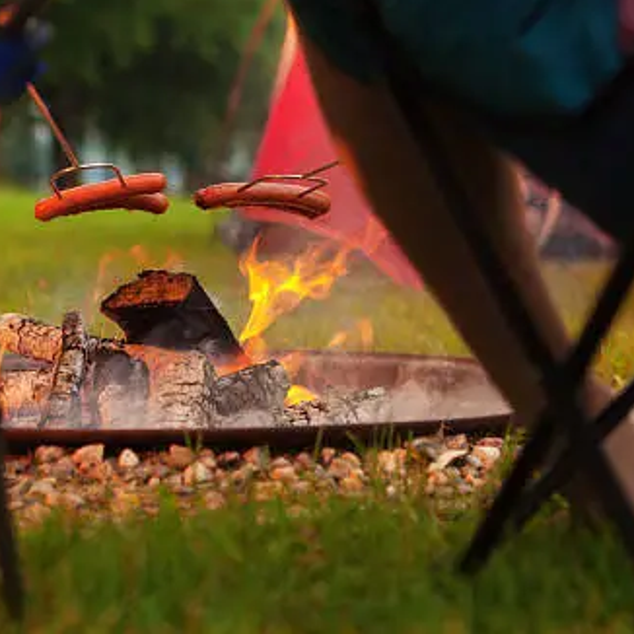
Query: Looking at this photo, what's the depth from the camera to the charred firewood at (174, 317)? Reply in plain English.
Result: About 2.40 metres.
